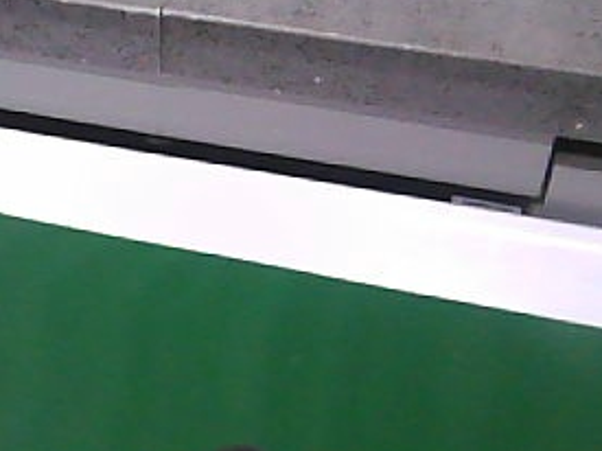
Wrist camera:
Question: Kindly provide the distance between the spot at (x=314, y=351) and the spot at (x=331, y=20). Report lengths in mm. Use a full sentence.
Answer: The estimated distance from the spot at (x=331, y=20) to the spot at (x=314, y=351) is 242 millimetres.

Question: Compared to the spot at (x=314, y=351), how much farther from the lens is the spot at (x=550, y=53)? Report lengths in mm. Use a full sentence.
Answer: The distance from the camera to the spot at (x=550, y=53) exceeds that to the spot at (x=314, y=351) by 162 millimetres.

Question: From the camera, how far is the spot at (x=285, y=125)? Report lengths in mm. Use a full sentence.
Answer: In this image, the depth of the spot at (x=285, y=125) is roughly 627 millimetres.

Question: Please report the distance between the lens and the spot at (x=16, y=99). Report lengths in mm. Use a full sentence.
Answer: In camera coordinates, the spot at (x=16, y=99) has a depth of 653 millimetres.

